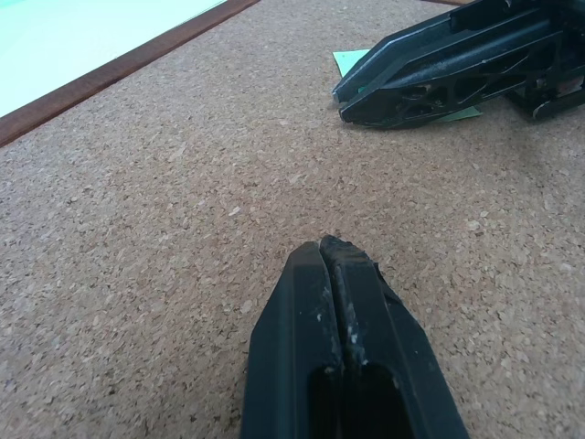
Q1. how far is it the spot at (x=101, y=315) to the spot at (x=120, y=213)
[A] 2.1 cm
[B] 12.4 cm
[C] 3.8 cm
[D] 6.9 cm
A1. [C] 3.8 cm

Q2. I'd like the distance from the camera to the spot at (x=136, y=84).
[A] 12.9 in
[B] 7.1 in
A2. [B] 7.1 in

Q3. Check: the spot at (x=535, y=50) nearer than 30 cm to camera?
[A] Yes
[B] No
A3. [A] Yes

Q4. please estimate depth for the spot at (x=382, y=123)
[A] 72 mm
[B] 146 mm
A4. [B] 146 mm

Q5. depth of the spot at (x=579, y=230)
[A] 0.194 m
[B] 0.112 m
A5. [B] 0.112 m

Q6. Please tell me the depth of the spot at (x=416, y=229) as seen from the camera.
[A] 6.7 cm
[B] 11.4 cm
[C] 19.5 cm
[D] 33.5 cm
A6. [B] 11.4 cm

